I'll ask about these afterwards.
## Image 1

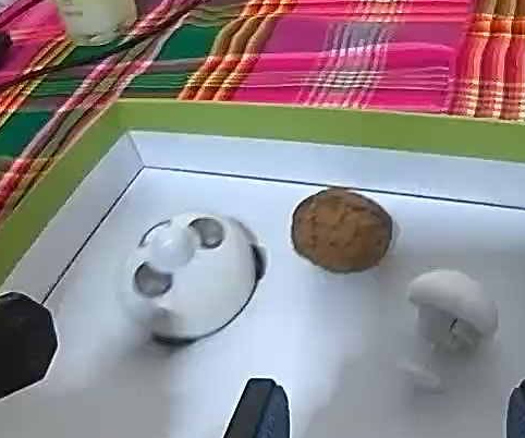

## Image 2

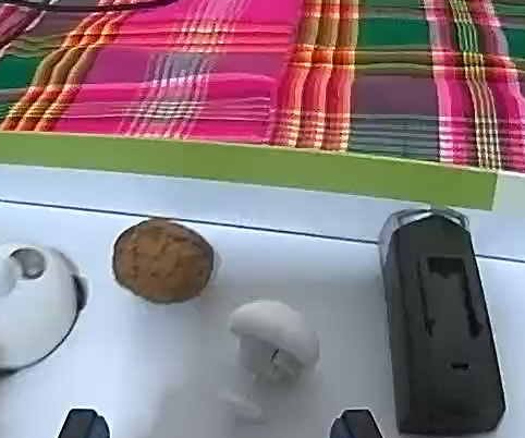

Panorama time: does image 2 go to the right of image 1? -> yes
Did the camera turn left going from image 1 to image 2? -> no
